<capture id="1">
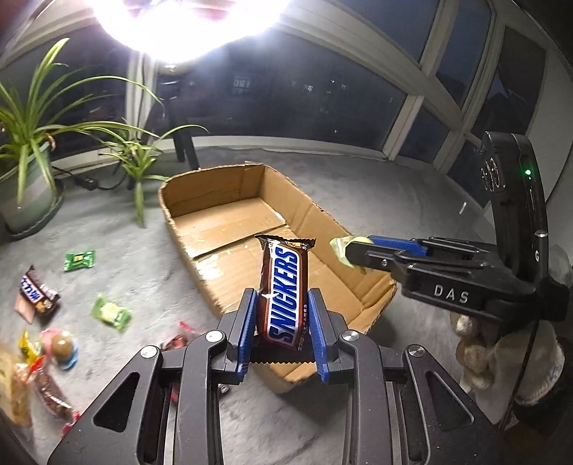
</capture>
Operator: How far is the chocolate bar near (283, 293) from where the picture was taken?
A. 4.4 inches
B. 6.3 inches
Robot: A
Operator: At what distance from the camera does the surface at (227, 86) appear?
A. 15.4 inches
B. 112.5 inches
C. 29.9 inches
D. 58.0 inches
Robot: A
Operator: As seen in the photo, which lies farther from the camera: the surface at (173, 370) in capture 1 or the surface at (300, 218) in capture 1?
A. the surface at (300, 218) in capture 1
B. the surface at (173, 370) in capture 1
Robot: A
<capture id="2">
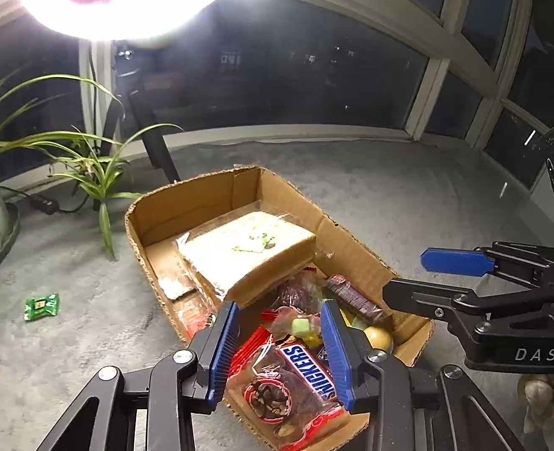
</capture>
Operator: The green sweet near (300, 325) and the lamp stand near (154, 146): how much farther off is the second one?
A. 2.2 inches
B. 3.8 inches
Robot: B
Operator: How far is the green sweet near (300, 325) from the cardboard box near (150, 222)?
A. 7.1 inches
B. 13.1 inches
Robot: A
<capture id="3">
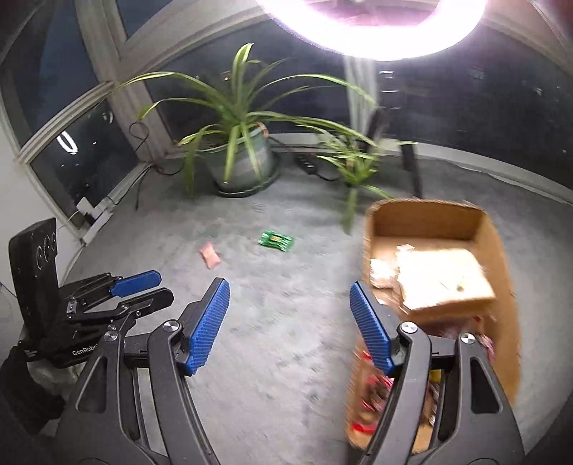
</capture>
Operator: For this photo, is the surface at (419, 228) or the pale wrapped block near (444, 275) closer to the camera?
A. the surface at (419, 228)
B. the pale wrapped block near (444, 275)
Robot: B
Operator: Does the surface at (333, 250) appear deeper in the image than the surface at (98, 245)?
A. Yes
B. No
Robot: B
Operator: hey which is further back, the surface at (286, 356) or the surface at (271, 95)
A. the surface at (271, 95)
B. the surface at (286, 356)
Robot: A
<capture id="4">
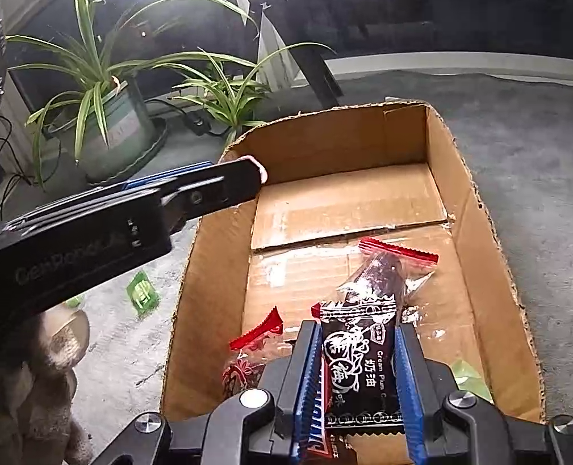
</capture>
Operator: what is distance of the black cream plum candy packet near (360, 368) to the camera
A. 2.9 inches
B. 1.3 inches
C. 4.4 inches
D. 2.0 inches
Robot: C
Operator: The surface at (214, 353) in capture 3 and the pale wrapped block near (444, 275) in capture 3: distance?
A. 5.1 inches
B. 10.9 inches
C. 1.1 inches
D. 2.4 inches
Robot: B
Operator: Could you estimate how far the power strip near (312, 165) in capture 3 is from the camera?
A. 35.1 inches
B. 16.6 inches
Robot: B
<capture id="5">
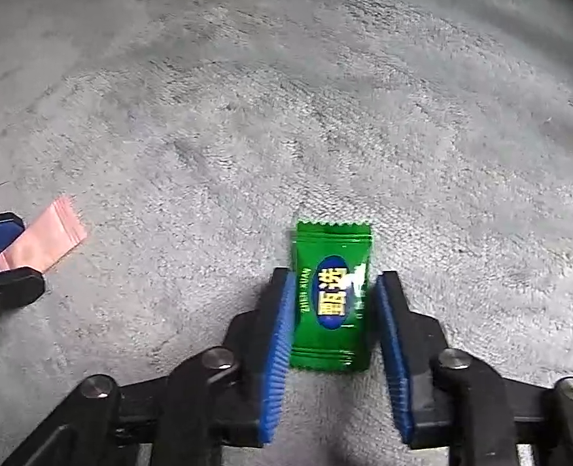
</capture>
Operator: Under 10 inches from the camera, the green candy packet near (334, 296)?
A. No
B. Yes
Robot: B
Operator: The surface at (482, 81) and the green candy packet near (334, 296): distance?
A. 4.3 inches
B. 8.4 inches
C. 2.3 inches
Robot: A
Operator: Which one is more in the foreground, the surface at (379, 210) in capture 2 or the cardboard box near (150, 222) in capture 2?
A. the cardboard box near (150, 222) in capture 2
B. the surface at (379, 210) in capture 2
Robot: A
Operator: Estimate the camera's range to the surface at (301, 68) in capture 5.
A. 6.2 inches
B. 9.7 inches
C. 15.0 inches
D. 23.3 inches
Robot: A
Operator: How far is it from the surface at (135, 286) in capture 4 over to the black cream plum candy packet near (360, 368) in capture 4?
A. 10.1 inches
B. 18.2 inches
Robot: A
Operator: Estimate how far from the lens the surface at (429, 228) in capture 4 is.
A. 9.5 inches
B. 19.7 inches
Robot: A
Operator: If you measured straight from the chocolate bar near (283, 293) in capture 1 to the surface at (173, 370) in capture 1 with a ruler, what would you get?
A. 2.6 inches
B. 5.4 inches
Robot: A
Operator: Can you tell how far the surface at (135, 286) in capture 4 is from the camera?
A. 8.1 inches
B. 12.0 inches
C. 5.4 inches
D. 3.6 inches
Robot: B
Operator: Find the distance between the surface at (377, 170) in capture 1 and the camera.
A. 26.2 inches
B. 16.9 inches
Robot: A
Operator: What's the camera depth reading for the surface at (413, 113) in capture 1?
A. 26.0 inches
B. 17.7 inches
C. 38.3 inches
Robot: A
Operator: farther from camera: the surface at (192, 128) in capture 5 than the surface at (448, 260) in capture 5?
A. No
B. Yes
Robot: B
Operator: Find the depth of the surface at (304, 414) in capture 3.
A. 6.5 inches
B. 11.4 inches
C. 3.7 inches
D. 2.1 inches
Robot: A
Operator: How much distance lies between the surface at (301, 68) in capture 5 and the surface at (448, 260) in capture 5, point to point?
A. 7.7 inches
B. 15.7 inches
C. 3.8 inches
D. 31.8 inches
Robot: C
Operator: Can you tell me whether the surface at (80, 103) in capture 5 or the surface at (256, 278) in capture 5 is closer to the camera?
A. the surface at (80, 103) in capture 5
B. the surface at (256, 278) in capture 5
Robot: B
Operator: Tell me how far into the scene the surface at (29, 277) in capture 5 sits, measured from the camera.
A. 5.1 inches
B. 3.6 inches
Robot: A
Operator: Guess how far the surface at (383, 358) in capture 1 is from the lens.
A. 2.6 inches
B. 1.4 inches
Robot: A
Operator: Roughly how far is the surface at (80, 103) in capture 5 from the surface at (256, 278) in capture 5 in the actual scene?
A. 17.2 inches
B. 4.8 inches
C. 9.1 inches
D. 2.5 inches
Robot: B
